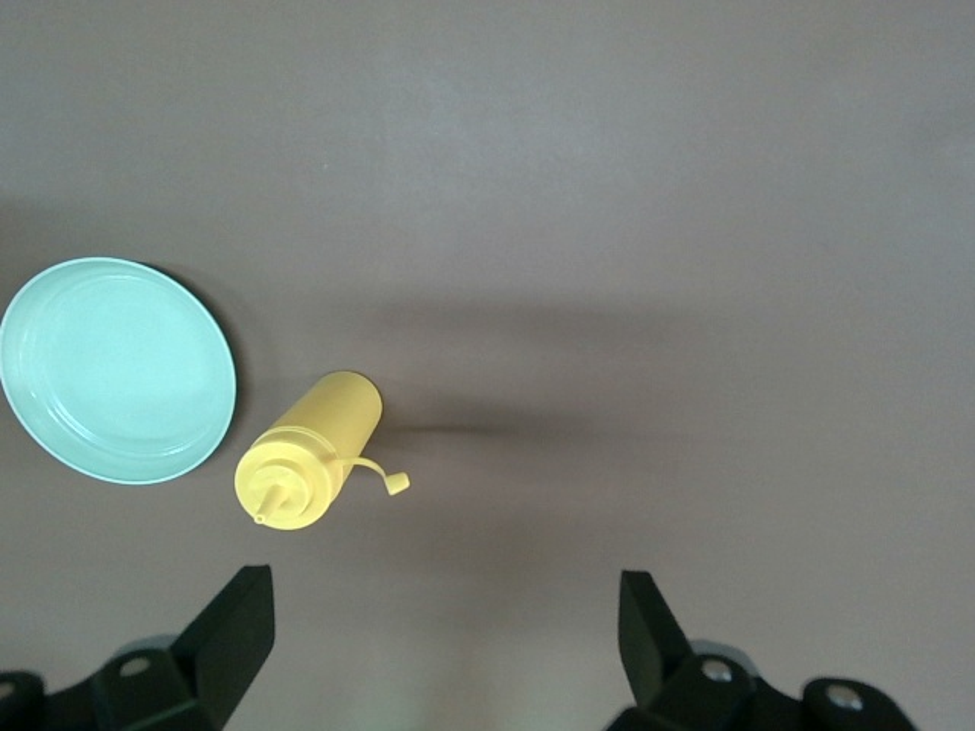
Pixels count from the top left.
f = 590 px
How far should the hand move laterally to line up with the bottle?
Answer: left by 99mm
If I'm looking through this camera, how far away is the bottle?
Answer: 371mm
